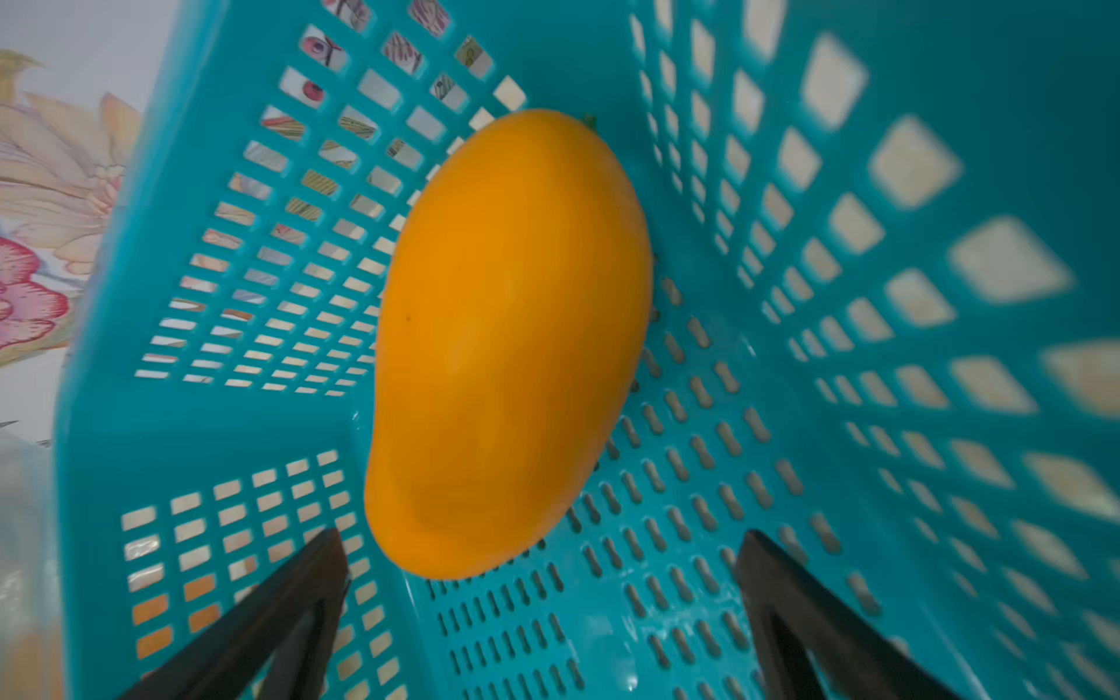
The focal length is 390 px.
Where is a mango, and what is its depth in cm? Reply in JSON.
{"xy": [508, 339], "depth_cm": 8.6}
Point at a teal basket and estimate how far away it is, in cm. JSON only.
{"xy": [242, 423], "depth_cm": 17.8}
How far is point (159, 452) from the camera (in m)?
0.16
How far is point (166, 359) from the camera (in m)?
0.15
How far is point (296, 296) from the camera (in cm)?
14.5
